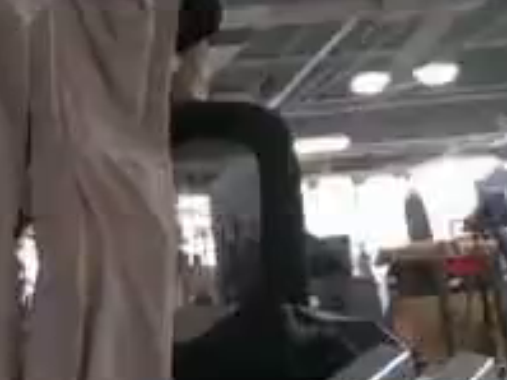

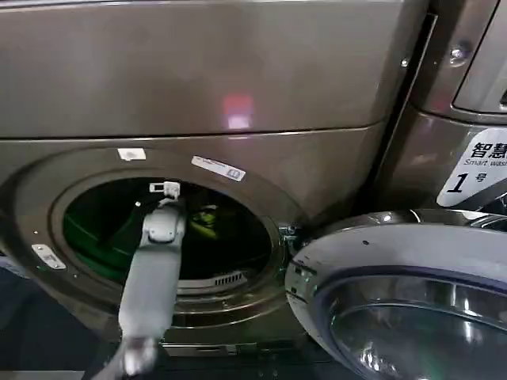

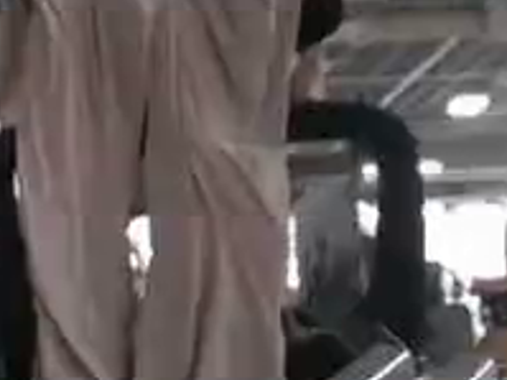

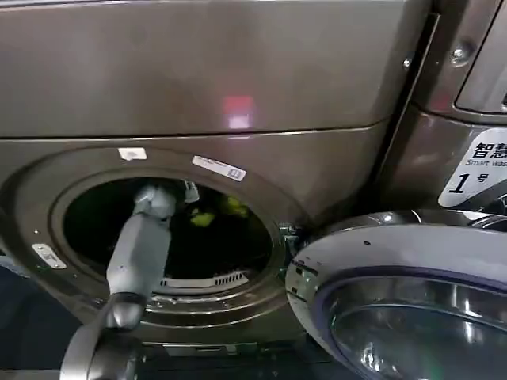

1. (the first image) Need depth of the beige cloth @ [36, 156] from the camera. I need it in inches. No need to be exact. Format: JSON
{"answer_in": 30}
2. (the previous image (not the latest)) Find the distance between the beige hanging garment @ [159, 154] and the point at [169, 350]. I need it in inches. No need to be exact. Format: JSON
{"answer_in": 7}
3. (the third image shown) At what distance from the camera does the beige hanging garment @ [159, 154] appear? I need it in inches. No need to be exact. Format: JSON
{"answer_in": 32}
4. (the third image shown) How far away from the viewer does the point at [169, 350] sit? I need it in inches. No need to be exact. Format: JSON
{"answer_in": 30}
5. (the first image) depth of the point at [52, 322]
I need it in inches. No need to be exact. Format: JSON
{"answer_in": 29}
